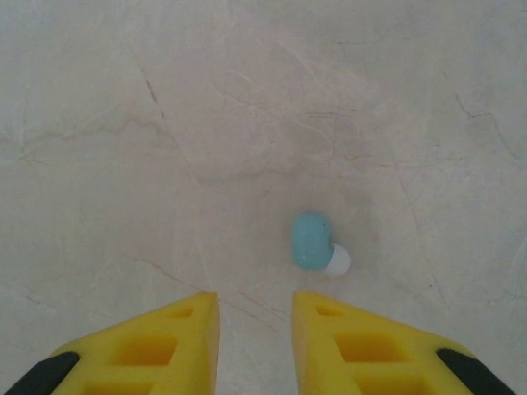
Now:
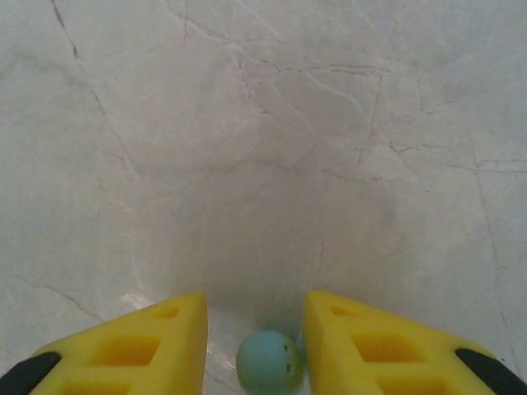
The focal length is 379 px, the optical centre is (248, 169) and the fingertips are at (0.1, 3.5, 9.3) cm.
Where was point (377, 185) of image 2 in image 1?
[340, 180]
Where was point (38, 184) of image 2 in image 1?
[139, 193]
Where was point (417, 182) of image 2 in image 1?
[363, 177]
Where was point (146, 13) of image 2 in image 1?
[203, 92]
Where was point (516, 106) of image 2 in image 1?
[412, 130]
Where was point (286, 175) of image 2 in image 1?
[287, 177]
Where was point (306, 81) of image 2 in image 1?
[294, 123]
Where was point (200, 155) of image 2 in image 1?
[236, 169]
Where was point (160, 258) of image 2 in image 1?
[213, 235]
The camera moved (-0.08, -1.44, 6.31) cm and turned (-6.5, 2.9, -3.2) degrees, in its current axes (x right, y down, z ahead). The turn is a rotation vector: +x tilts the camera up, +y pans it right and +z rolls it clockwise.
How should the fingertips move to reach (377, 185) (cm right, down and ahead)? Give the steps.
Match in image 1: (340, 180)
Lens distortion: small
With the camera's turn undone = (340, 180) rotated by (6.5, -2.9, 3.2) degrees = (321, 142)
Parallax in x = 321 - 377 = -56 px
Pixels from centre = 321 - 248 = 73 px
Depth = (focal length · move right - pixels from centre · move ahead) / parallax = (379 · (-0.08) - 73 · 6.31) / (-56) = (-30.32 - 460.63) / (-56) = -490.95 / (-56) = 8.8 cm
Right of the camera = (x - centre x) · depth / focal length = (377 - 248) · 8.8 / 379 = 3.0 cm
Down from the camera = (y - centre y) · depth / focal length = (185 - 169) · 8.8 / 379 = 0.4 cm
From the fingertips = (right, down, depth) - fingertips = (3.0, 0.4, 8.8) - (0.1, 3.5, 9.3) = (2.9, -3.1, -0.5) cm
Is that point where the fingertips would close? no
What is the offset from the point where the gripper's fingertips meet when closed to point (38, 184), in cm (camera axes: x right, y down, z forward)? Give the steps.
Match in image 1: (139, 193)
Lens distortion: small
With the camera's turn undone = (139, 193) rotated by (6.5, -2.9, 3.2) degrees = (118, 143)
Parallax in x = 118 - 38 = 80 px
Pixels from centre = 118 - 248 = -130 px
Depth = (focal length · move right - pixels from centre · move ahead) / parallax = (379 · (-0.08) - (-130) · 6.31) / 80 = (-30.32 - (-820.3)) / 80 = 789.98 / 80 = 9.9 cm
Right of the camera = (x - centre x) · depth / focal length = (38 - 248) · 9.9 / 379 = -5.5 cm
Down from the camera = (y - centre y) · depth / focal length = (184 - 169) · 9.9 / 379 = 0.4 cm
From the fingertips = (right, down, depth) - fingertips = (-5.5, 0.4, 9.9) - (0.1, 3.5, 9.3) = (-5.6, -3.1, 0.6) cm
Is that point where the fingertips would close? no
